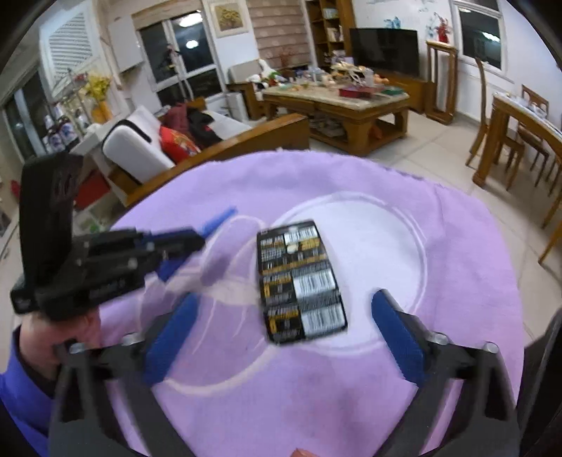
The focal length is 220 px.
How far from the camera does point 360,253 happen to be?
0.19m

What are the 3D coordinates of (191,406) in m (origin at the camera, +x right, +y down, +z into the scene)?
(-0.074, 0.139, 0.125)

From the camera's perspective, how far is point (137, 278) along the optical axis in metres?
0.13

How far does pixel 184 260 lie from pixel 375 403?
199mm

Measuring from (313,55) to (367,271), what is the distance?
4472mm

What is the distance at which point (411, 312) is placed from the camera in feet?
0.47

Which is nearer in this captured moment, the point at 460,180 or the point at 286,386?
the point at 286,386

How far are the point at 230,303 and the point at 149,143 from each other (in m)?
0.90

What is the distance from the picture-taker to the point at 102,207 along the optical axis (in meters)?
1.05

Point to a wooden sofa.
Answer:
(228, 141)

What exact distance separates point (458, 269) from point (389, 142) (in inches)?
77.28

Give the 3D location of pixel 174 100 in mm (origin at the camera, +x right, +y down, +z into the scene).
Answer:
(-1591, -1982, 2480)

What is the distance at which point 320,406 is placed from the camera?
11.5 centimetres

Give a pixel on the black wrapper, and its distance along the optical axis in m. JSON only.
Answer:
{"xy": [300, 280], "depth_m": 0.174}

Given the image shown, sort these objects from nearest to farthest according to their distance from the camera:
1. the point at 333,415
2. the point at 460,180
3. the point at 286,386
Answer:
the point at 333,415 → the point at 286,386 → the point at 460,180

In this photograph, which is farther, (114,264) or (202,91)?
(202,91)

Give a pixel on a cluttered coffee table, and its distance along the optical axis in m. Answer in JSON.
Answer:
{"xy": [351, 102], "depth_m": 1.291}

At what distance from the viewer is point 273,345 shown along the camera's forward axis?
0.504ft

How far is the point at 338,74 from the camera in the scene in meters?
1.66

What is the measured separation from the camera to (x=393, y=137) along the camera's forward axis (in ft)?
5.35

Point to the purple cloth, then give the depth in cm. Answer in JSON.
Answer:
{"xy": [457, 264], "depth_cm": 14.9}
